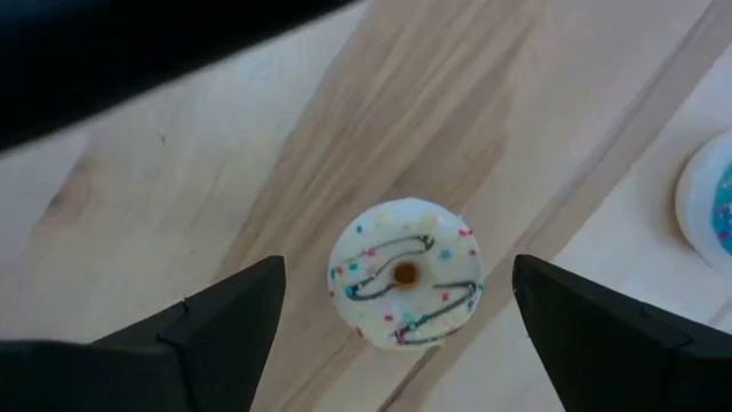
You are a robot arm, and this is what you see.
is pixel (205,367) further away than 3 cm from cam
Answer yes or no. yes
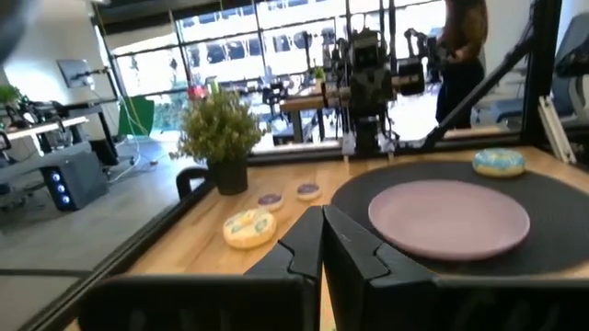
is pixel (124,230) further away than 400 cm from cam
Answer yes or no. no
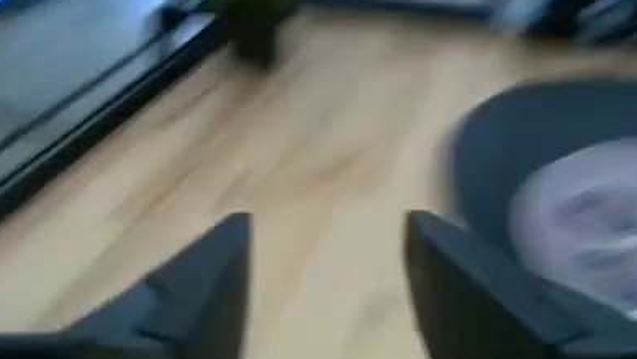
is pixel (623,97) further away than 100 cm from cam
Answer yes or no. no
